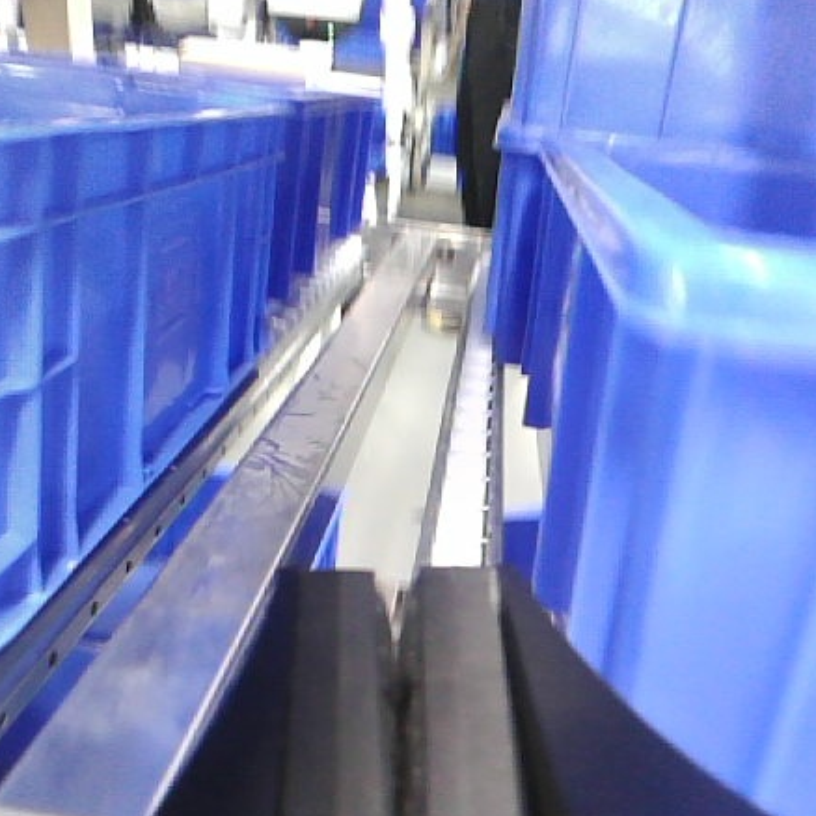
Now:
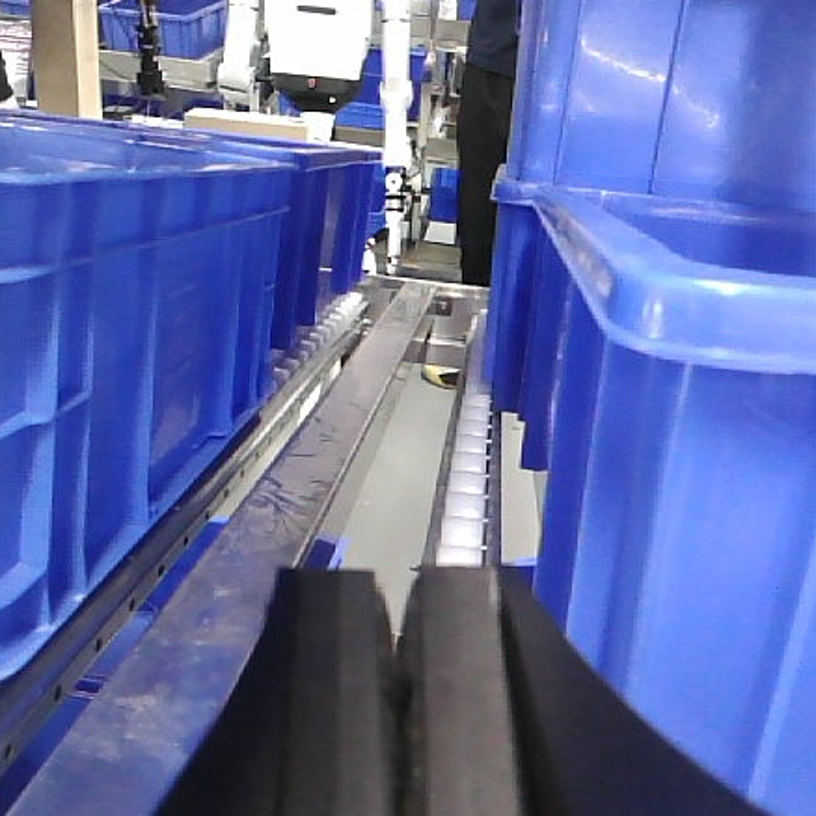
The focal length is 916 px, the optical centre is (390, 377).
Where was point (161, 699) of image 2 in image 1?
[155, 672]
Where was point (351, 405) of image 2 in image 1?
[350, 360]
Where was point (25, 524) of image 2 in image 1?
[12, 492]
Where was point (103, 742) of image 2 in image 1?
[96, 716]
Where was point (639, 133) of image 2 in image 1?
[650, 73]
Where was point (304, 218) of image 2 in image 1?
[302, 165]
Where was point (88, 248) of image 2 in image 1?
[70, 205]
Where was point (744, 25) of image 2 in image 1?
out of view
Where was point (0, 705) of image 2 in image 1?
out of view
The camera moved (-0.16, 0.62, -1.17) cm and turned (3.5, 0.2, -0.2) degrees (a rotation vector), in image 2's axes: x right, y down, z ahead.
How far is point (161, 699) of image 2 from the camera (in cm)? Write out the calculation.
Same point in image 1: (155, 672)
Lens distortion: small
With the camera's turn undone = (155, 672) rotated by (-3.5, -0.2, 0.2) degrees = (145, 735)
Shift in y = 735 - 699 = 36 px
Pixels from centre = 735 - 377 = 358 px
Depth = (focal length * move down - pixels from centre * move ahead) / shift = (916 * 0.62 - 358 * (-1.17)) / 36 = (567.92 - (-418.86)) / 36 = 986.78 / 36 = 27.4 cm
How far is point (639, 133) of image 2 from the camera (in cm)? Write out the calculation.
Same point in image 1: (650, 73)
Lens distortion: small
With the camera's turn undone = (650, 73) rotated by (-3.5, -0.2, 0.2) degrees = (643, 135)
Shift in x = 643 - 639 = 4 px, too small to triangulate
Depth ≈ 61.1 cm
